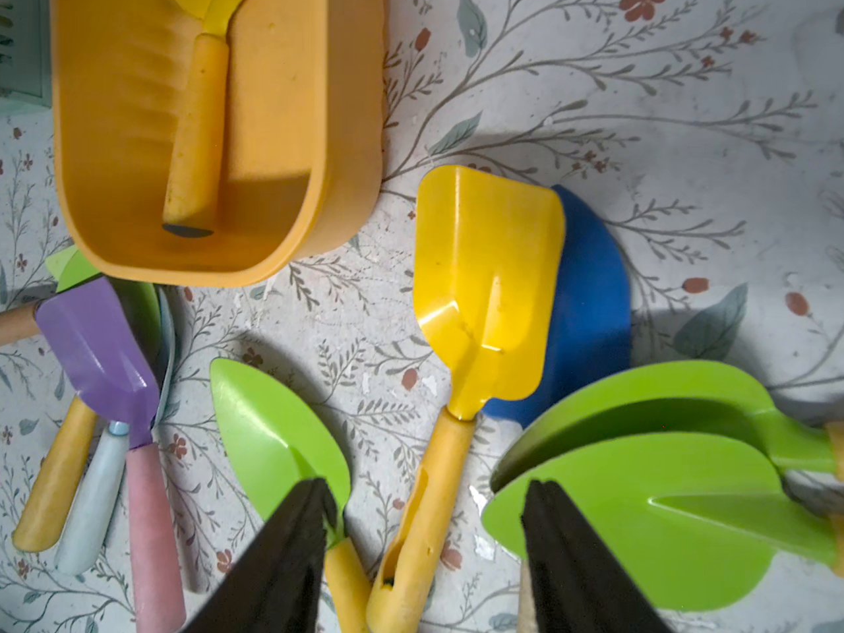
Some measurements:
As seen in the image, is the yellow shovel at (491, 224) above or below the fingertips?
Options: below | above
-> above
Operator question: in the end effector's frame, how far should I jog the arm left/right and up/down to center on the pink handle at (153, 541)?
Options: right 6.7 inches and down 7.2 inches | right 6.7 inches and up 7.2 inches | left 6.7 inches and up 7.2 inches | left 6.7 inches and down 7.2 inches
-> left 6.7 inches and down 7.2 inches
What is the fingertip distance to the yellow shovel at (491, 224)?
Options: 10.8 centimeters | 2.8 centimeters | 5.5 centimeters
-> 10.8 centimeters
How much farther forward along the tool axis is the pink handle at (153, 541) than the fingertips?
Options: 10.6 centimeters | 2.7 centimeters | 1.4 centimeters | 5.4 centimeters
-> 10.6 centimeters
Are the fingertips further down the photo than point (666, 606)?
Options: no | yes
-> no
